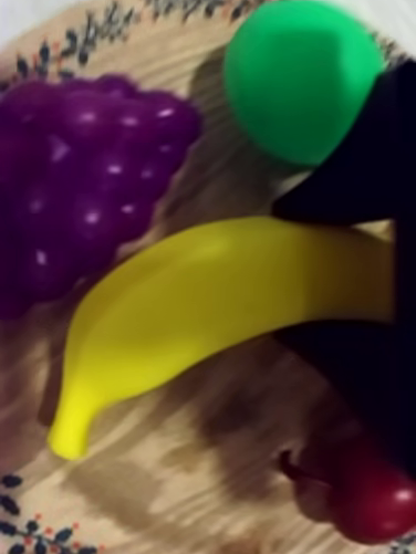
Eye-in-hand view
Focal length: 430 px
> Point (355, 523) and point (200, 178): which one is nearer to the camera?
Point (355, 523)
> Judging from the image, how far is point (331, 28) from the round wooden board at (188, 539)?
Roughly 18.9 centimetres
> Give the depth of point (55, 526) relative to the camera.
Roughly 13.0 centimetres
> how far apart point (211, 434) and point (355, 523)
Roughly 6.3 centimetres
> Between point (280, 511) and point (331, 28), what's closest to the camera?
Point (331, 28)
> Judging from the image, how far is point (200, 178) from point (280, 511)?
Roughly 13.7 centimetres
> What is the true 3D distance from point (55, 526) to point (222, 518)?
Roughly 6.3 centimetres
